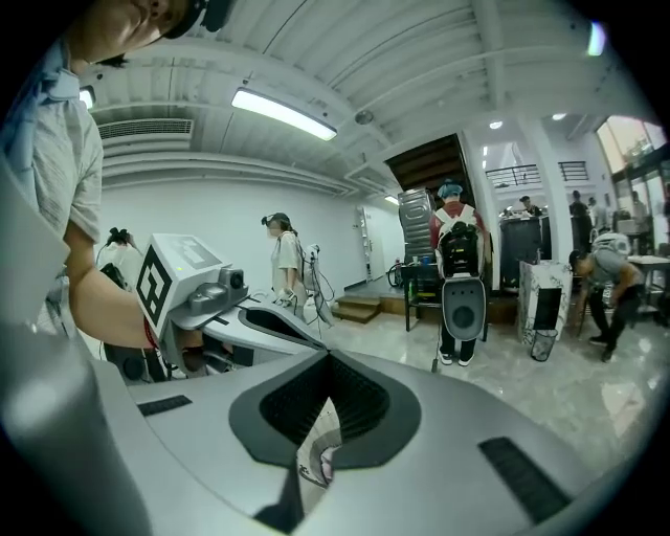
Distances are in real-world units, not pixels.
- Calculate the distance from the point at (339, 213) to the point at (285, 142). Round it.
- About 1.9 m, straight-line.
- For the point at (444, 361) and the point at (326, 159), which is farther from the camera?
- I think the point at (326, 159).
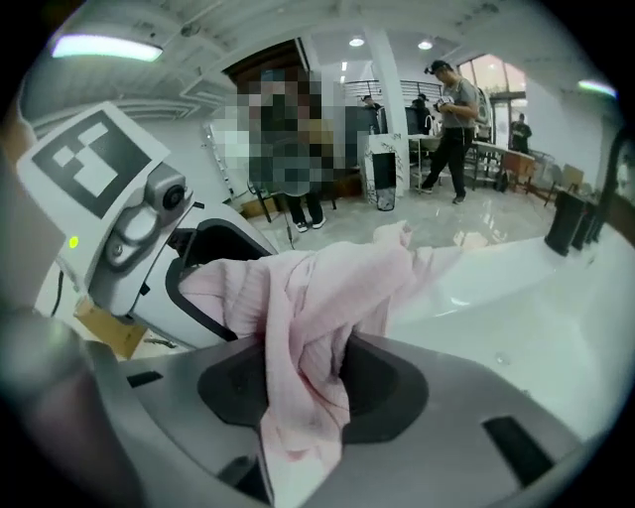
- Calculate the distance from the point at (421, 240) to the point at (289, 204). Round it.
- About 1.2 m, straight-line.
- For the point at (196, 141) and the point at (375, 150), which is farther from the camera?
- I think the point at (196, 141).
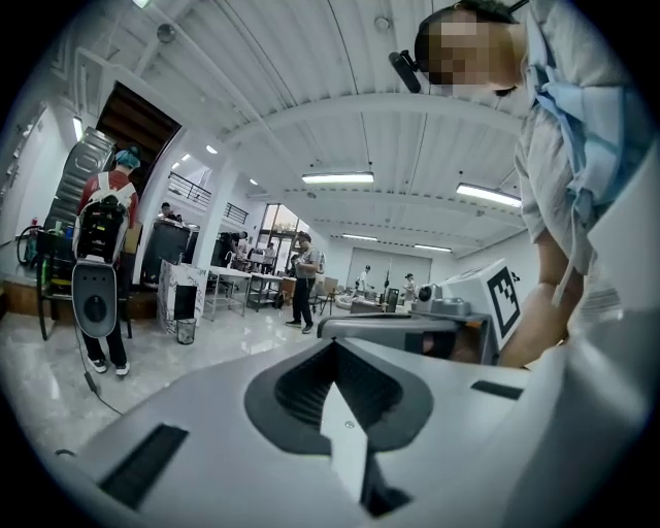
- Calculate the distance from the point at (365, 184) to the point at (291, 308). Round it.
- About 3.5 m, straight-line.
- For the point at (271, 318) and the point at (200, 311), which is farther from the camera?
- I think the point at (271, 318).
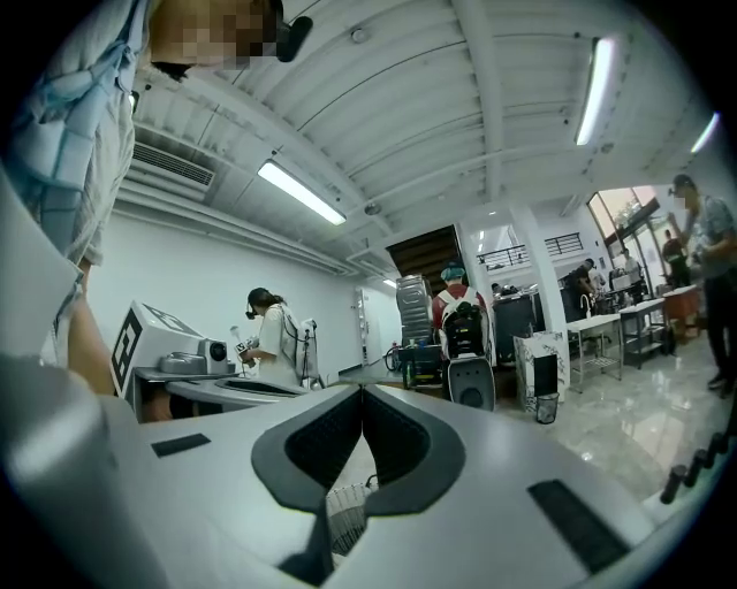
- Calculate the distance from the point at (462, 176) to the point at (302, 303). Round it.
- About 3.1 m, straight-line.
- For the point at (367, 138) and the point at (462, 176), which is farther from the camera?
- I think the point at (462, 176).
